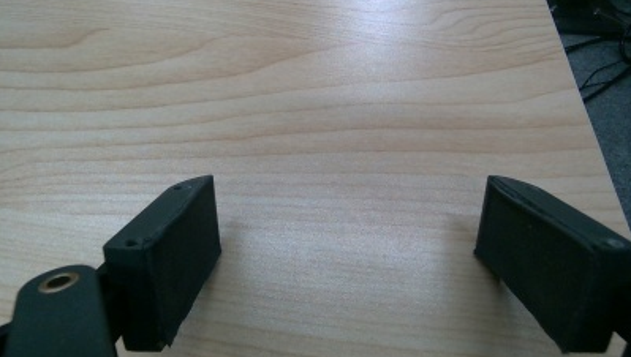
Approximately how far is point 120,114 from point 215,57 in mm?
43

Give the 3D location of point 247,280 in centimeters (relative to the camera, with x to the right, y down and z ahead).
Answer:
(-1.9, 2.9, 9.9)

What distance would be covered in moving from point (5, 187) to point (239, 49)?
9.5cm

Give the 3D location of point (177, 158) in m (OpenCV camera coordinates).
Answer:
(-0.047, -0.007, 0.118)

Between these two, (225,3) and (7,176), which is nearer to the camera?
(7,176)

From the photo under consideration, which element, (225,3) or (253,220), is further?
(225,3)

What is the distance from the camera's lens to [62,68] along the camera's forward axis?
0.458 ft

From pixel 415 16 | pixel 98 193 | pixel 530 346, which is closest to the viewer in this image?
pixel 530 346

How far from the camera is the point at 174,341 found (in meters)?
0.09

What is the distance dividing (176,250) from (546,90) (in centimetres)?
14.0

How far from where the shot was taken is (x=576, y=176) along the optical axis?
0.11 meters

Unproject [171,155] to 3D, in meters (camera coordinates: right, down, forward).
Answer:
(-0.050, -0.008, 0.119)

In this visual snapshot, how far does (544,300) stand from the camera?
0.07 meters

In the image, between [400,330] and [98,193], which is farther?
[98,193]

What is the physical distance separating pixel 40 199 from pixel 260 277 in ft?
0.25

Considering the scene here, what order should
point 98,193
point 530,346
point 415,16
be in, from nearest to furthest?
point 530,346 < point 98,193 < point 415,16

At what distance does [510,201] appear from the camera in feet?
0.25

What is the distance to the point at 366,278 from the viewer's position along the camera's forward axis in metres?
0.10

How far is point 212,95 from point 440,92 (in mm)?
87

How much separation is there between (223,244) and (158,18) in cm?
11.2

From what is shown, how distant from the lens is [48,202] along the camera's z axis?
4.38 inches

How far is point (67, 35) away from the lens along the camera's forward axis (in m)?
0.15

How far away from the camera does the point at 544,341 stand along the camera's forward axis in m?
0.09
